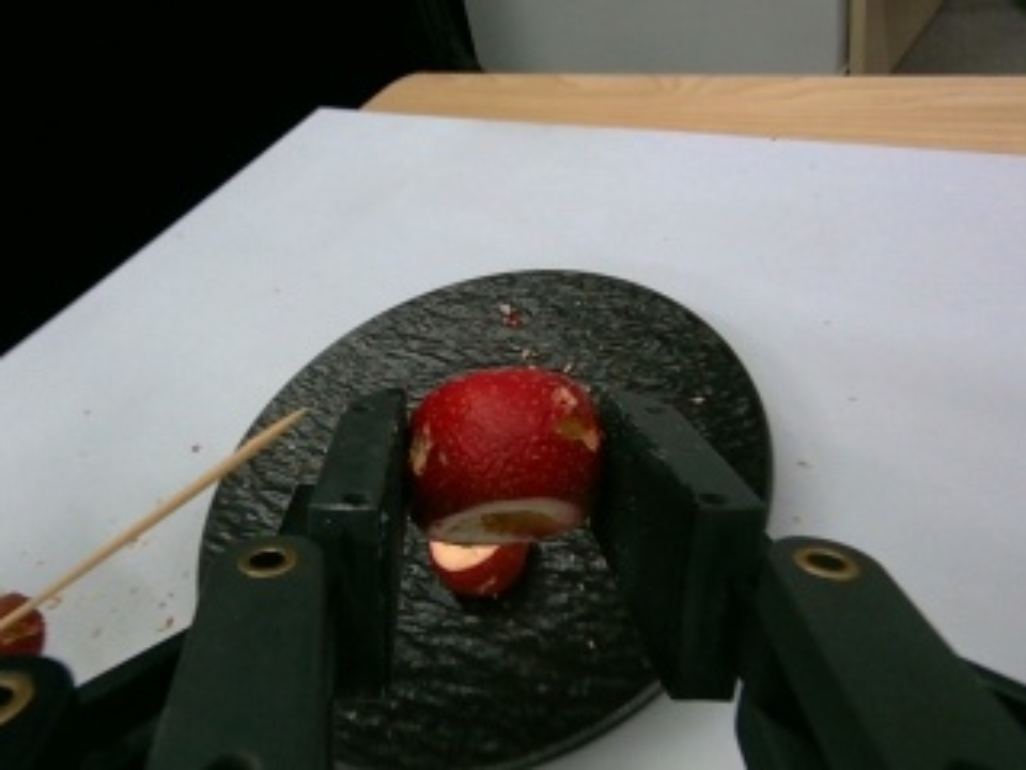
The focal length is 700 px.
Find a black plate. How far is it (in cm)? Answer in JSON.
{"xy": [524, 672], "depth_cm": 19.8}
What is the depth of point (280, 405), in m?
0.31
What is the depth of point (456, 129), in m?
0.48
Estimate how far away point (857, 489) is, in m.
0.21
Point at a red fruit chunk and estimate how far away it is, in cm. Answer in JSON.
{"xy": [504, 431], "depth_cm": 9.1}
